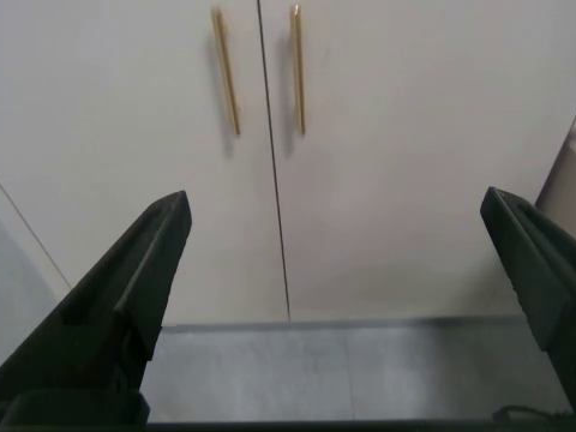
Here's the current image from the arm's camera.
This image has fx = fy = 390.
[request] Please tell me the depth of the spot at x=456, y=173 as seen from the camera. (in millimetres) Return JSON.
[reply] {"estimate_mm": 578}
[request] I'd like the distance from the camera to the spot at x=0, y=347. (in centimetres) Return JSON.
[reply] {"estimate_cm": 64.3}
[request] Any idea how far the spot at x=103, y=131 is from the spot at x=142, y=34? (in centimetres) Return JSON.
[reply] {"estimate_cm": 14.8}
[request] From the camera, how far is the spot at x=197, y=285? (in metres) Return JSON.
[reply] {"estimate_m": 0.747}
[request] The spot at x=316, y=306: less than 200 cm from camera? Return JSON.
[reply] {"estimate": true}
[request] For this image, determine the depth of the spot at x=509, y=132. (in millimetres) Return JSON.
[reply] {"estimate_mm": 531}
